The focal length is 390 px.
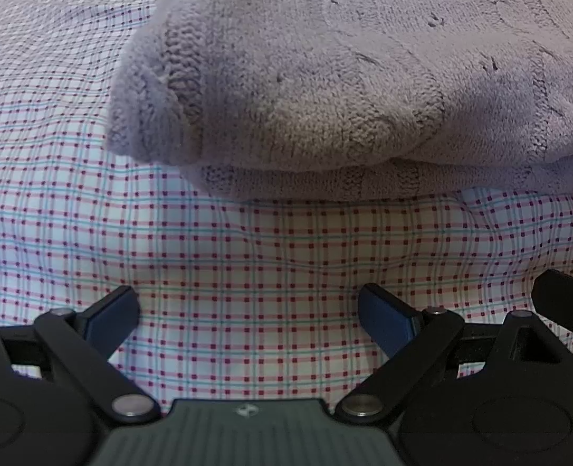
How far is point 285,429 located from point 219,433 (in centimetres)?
1.1

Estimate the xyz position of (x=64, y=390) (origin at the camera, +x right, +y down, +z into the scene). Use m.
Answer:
(-0.040, 0.030, 0.059)

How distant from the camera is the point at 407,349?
8.1cm

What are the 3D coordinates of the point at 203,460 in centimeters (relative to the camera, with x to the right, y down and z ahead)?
(-1.1, 3.5, 5.0)

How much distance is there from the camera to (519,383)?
63 mm

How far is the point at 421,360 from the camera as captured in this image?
77 millimetres

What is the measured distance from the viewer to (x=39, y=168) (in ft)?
0.378

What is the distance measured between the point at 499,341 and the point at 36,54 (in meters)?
0.226

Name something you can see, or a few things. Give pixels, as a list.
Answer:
- lilac knitted sweater (369, 66)

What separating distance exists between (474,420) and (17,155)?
0.159 metres

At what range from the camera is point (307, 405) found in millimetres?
65

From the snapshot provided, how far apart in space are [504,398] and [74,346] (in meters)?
0.088

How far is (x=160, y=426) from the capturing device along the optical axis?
0.057 meters

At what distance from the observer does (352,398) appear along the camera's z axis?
67 mm

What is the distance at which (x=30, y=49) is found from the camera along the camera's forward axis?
15.8cm
